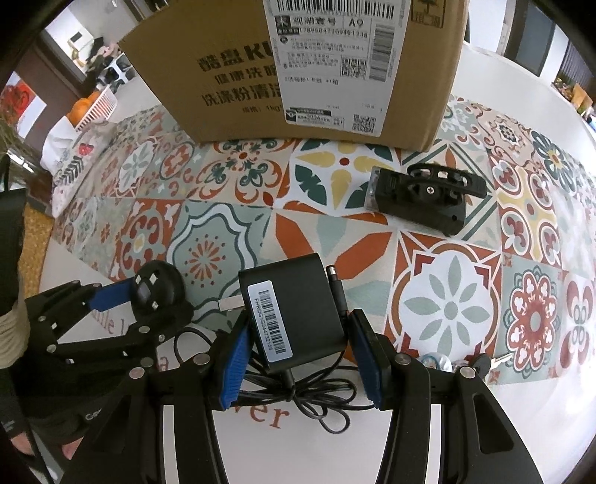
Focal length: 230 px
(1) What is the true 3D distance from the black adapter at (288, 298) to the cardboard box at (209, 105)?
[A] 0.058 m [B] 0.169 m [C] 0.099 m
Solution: B
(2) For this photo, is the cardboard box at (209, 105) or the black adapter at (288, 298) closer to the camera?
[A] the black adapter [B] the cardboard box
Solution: A
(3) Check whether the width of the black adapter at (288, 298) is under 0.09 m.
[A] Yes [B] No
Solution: A
